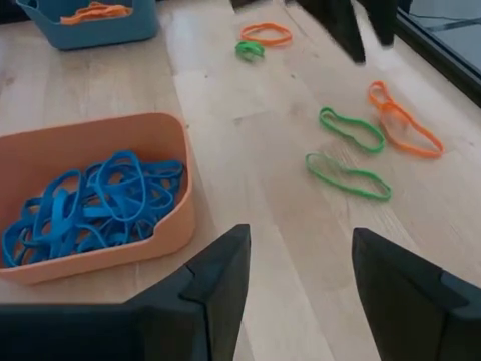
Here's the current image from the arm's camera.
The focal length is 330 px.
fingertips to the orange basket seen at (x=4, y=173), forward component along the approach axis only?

5.2 in

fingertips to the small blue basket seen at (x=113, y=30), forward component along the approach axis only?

13.8 in

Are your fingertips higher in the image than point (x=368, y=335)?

yes

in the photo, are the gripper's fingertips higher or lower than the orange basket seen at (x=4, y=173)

lower

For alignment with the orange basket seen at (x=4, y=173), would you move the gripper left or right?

left

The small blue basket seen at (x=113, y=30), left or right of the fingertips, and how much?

8.4 in left

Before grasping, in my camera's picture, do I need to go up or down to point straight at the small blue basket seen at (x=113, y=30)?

up

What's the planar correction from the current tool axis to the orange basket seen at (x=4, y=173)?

8.4 in left and 0.9 in down

